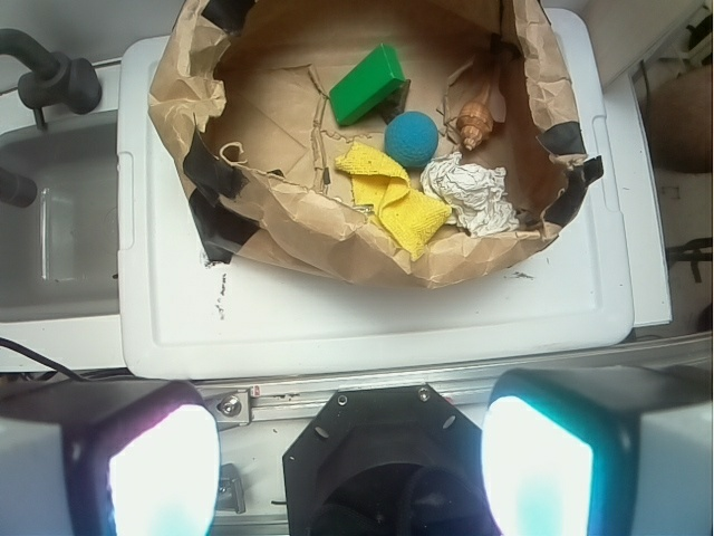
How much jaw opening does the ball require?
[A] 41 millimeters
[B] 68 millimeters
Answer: [A]
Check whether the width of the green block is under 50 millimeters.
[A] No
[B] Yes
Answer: [B]
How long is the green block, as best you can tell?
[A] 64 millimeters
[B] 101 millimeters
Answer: [A]
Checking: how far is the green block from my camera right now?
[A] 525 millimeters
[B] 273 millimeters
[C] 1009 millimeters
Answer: [B]
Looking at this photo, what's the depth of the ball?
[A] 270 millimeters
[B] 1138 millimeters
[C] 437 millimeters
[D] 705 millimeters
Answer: [A]
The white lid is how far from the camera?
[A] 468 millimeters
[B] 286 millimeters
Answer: [B]
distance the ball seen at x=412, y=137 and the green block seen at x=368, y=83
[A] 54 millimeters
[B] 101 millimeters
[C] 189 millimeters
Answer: [A]
